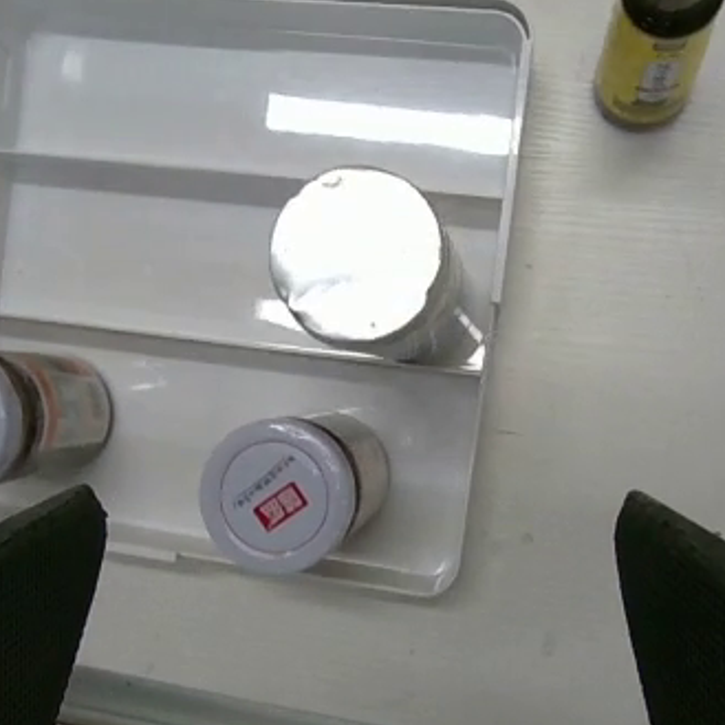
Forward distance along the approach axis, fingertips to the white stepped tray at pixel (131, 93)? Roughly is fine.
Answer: 33 cm
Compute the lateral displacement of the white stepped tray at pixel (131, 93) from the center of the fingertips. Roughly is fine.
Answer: Left by 13 cm
